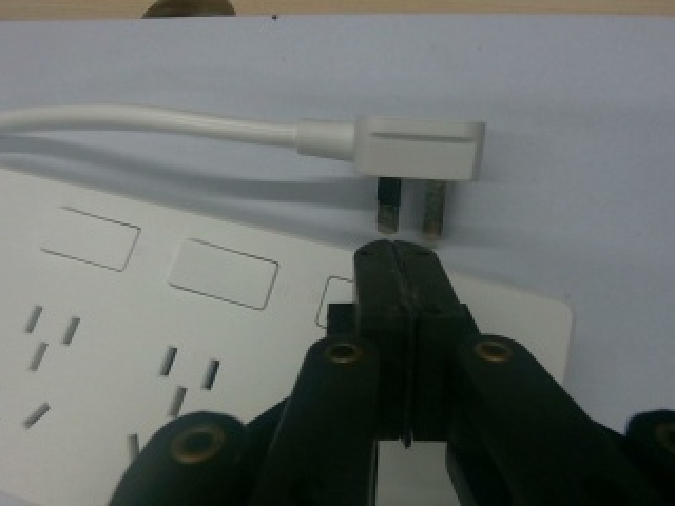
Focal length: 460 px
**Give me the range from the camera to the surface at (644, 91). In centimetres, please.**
Around 15.1 centimetres.

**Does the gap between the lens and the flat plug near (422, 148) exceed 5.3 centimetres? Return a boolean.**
True

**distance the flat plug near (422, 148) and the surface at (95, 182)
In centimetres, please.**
Around 12.3 centimetres.

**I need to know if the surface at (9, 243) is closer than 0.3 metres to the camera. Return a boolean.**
True

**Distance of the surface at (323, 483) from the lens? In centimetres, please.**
Around 5.0 centimetres.

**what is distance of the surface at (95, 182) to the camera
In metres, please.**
Around 0.171 metres.

